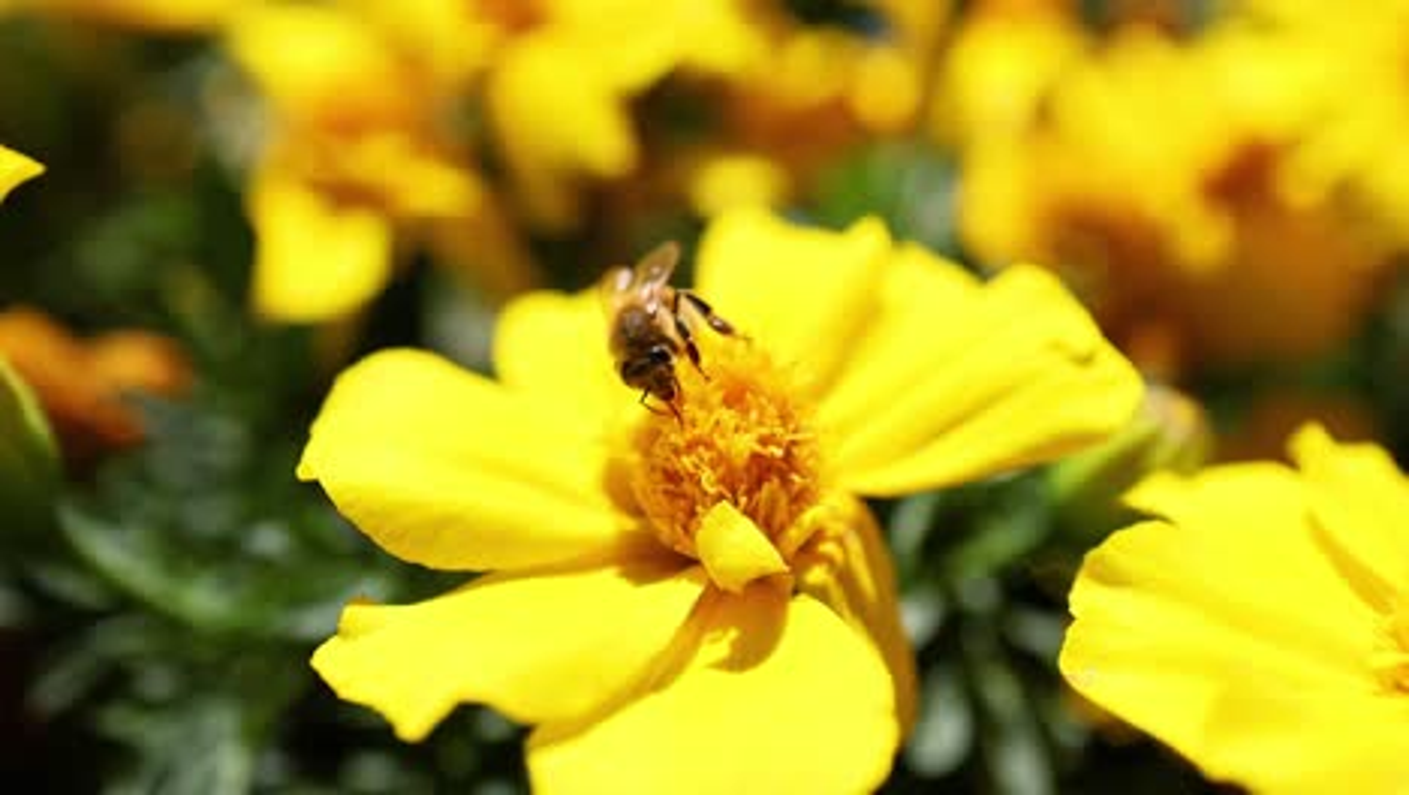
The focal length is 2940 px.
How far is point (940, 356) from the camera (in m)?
0.20
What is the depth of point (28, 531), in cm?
21.2
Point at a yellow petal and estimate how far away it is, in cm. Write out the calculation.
Position in the image: (510, 642)
Edges: (326, 679), (696, 600)
Apparent size = sqrt((696 - 326)^2 + (679 - 600)^2) = 378 px
True size: about 2.3 cm
Depth = focal length * true size / apparent size = 2940 * 2.3 / 378 = 17.9 cm
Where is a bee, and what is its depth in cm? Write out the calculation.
Position in the image: (654, 323)
Edges: (651, 251), (675, 417)
Apparent size = sqrt((675 - 651)^2 + (417 - 251)^2) = 168 px
True size: about 1.1 cm
Depth = focal length * true size / apparent size = 2940 * 1.1 / 168 = 19.3 cm
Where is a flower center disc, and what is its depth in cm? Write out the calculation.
Position in the image: (727, 450)
Edges: (657, 534), (784, 377)
Apparent size = sqrt((784 - 657)^2 + (534 - 377)^2) = 202 px
True size: about 1.3 cm
Depth = focal length * true size / apparent size = 2940 * 1.3 / 202 = 18.9 cm
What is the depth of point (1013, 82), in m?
0.28
